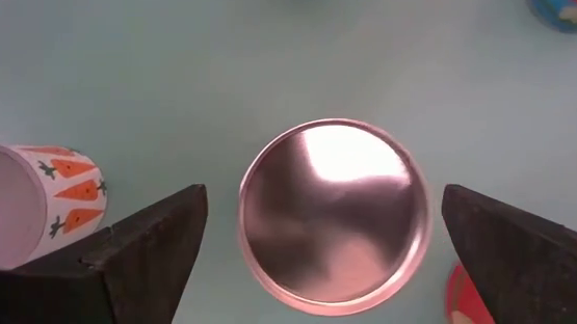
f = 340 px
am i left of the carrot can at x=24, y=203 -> No
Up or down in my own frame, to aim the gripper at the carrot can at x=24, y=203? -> Down
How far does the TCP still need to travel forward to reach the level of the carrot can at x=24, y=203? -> 1.4 in
